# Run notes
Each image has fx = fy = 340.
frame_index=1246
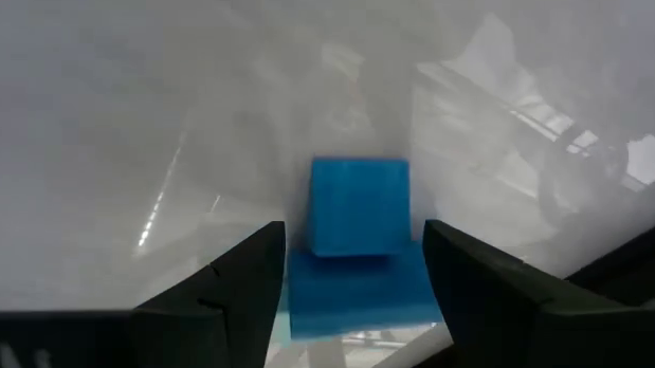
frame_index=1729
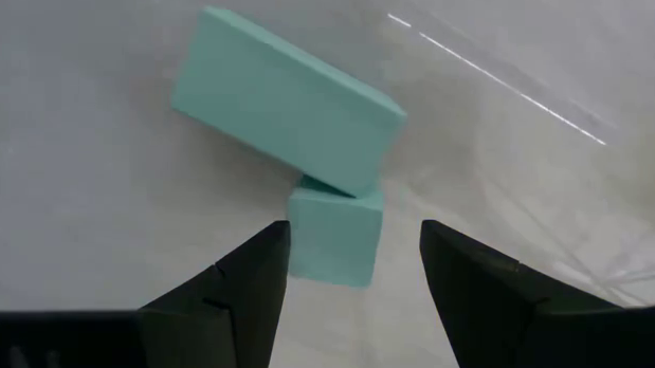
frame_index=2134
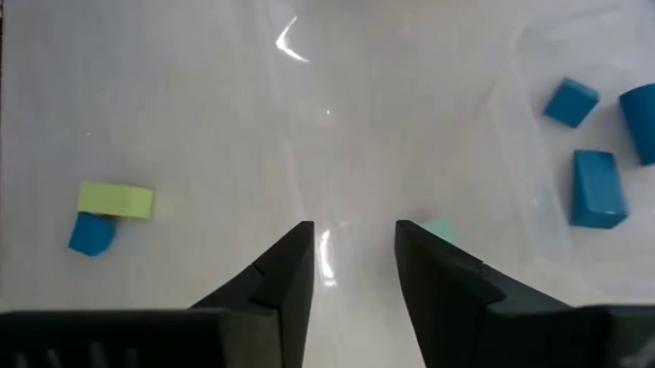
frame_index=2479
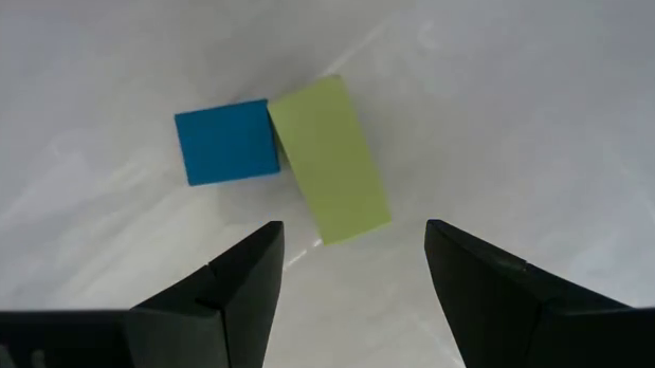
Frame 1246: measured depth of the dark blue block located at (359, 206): 0.109 meters
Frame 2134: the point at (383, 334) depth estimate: 0.301 meters
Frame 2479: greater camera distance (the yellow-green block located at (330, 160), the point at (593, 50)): the point at (593, 50)
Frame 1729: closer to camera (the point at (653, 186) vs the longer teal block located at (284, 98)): the longer teal block located at (284, 98)
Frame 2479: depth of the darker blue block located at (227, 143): 0.133 meters
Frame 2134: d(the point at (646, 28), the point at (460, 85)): 0.171 meters
